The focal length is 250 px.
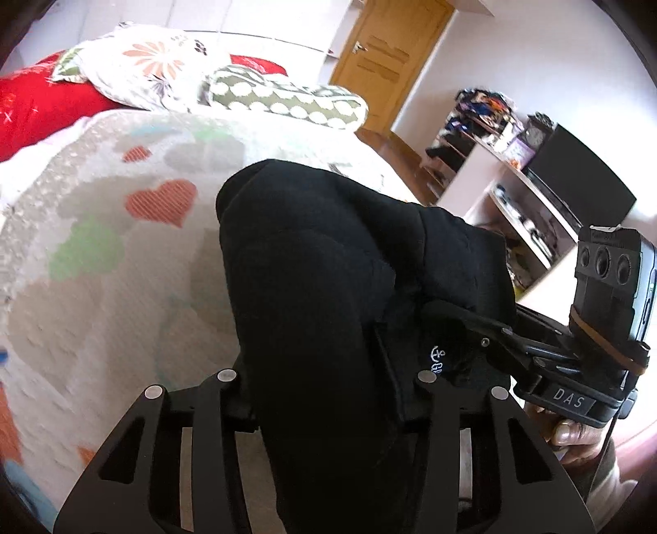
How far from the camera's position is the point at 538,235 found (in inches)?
40.94

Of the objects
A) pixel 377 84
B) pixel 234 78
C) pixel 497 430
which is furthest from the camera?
pixel 377 84

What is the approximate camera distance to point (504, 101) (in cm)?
127.1

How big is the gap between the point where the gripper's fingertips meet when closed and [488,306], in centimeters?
11.2

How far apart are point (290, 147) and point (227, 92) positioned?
0.765ft

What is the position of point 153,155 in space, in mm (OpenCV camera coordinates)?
(-257, -170, 286)

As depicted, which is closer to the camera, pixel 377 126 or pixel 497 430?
pixel 497 430

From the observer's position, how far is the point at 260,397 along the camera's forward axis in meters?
0.072

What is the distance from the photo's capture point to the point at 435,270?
13.8 cm

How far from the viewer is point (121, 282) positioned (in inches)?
6.69

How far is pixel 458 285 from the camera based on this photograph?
142 millimetres

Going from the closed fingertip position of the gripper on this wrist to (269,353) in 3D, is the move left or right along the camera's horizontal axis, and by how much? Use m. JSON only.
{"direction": "left", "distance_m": 0.018}

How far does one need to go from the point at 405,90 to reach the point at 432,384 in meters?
3.367

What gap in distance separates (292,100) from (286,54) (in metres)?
1.543

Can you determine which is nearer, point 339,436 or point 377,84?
point 339,436

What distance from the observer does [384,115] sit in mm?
2689

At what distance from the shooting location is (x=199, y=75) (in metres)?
0.476

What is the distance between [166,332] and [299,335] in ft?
0.462

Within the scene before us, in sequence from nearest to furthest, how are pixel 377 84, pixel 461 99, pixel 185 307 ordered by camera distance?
pixel 185 307
pixel 461 99
pixel 377 84

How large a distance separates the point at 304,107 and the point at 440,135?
6.190ft

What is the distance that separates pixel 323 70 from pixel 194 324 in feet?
9.165

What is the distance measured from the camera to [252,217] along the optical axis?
107 mm

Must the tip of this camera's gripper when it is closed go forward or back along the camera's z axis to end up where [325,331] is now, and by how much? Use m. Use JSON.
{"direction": "back", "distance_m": 0.044}

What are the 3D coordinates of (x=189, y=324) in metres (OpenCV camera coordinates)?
(-0.107, 0.044, 0.176)

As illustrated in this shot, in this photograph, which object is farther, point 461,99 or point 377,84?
point 377,84

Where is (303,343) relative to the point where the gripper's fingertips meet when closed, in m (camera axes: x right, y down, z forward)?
(-0.007, -0.010, -0.048)

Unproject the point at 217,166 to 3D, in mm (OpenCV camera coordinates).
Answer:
(-155, -147, 320)
